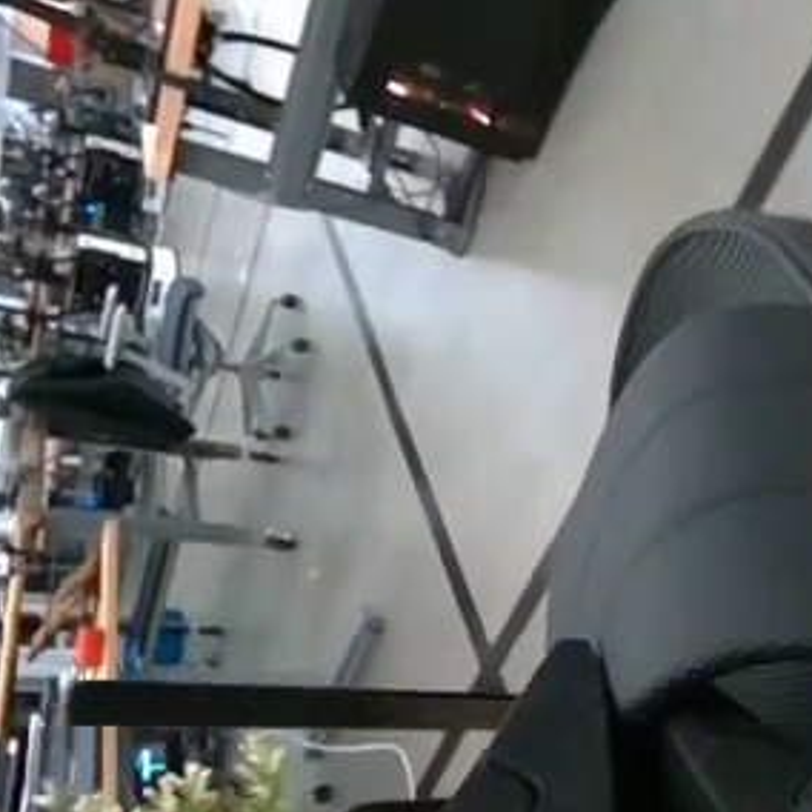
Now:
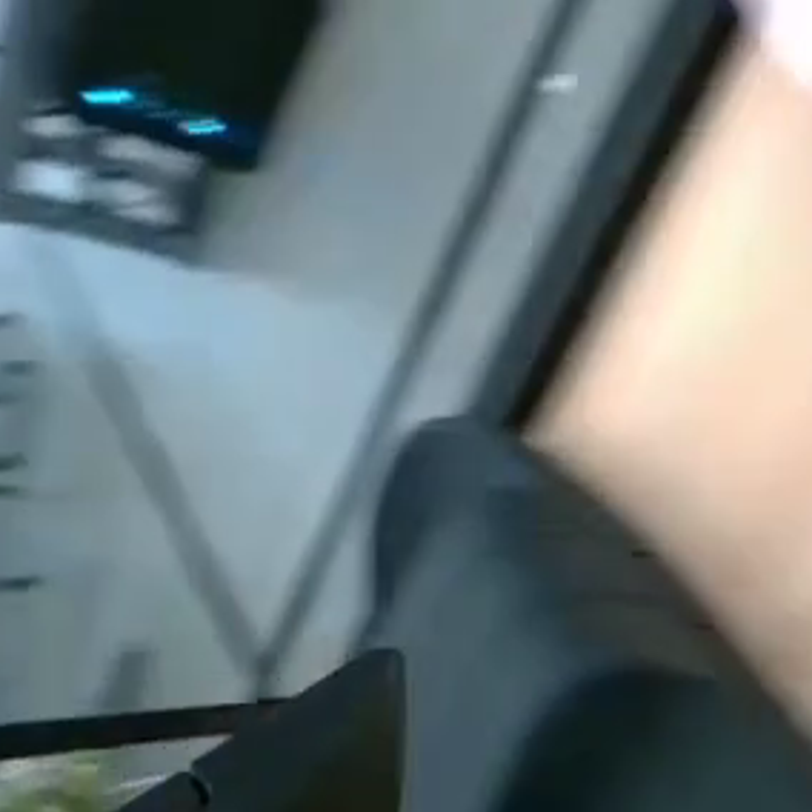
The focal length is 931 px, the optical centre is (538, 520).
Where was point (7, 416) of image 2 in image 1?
[289, 389]
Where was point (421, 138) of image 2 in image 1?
[700, 125]
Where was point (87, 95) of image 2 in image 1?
[381, 89]
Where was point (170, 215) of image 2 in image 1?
[445, 205]
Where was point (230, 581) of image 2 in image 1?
[468, 565]
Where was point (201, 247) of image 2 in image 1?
[471, 236]
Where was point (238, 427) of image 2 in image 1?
[490, 414]
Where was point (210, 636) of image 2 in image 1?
[455, 611]
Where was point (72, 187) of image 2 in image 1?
[364, 176]
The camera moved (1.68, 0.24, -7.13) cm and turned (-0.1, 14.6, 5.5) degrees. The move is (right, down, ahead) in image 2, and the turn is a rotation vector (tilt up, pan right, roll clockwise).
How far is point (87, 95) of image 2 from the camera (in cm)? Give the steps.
In image 1: (381, 89)
Lens distortion: small
Corrected for the turn = (381, 89) rotated by (0.1, -14.6, -5.5) degrees = (74, 80)
Shift in y = 80 − 95 = -15 px
Pixels from centre = 80 − 520 = -440 px
Depth = (focal length × move down − pixels from centre × move ahead) / shift = (931 × 0.24 − (-440) × (-7.13)) / (-15) = (223.44 − 3137.2) / (-15) = -2913.76 / (-15) = 194.3 cm
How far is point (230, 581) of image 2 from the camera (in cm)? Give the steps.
In image 1: (468, 565)
Lens distortion: small
Corrected for the turn = (468, 565) rotated by (0.1, -14.6, -5.5) degrees = (225, 584)
Shift in x = 225 − 230 = -5 px, too small to triangulate
Depth ≈ 225.0 cm
